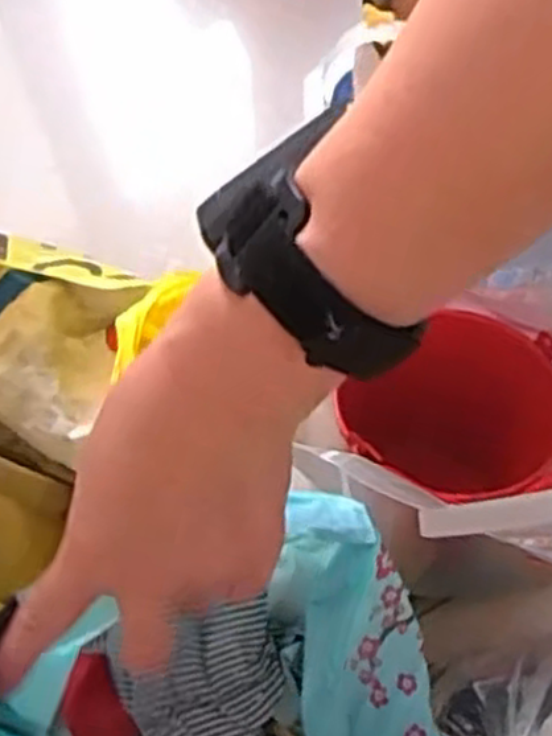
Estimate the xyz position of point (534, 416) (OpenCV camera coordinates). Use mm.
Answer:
(157, 30, 588)

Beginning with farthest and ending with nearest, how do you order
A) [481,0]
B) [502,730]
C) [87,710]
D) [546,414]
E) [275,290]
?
[546,414], [502,730], [87,710], [275,290], [481,0]

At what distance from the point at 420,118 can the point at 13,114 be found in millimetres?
2614

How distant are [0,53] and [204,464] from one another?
2527mm

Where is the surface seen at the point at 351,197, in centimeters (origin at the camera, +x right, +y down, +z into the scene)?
(2.1, -4.6, 27.3)

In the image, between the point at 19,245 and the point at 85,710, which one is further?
the point at 19,245

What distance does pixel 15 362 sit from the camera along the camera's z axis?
0.531m

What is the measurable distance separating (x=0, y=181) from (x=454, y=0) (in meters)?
2.578

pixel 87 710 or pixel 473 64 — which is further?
pixel 87 710

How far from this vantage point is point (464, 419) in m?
0.619

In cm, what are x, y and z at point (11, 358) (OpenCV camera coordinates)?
(-14.3, -0.4, 53.2)

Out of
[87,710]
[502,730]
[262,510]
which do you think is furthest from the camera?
[502,730]

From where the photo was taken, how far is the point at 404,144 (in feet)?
0.854

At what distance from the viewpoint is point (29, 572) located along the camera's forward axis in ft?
1.738

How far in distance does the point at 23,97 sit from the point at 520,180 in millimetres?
2648

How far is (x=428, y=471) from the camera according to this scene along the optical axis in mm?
624

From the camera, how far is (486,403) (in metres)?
0.614

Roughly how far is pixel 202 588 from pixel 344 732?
0.134m

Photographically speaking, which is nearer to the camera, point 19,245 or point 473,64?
point 473,64

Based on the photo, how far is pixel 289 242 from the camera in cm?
29.0

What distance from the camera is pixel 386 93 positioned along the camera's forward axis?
0.264 metres

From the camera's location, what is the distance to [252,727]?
437 millimetres

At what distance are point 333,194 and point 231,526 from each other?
0.448 ft
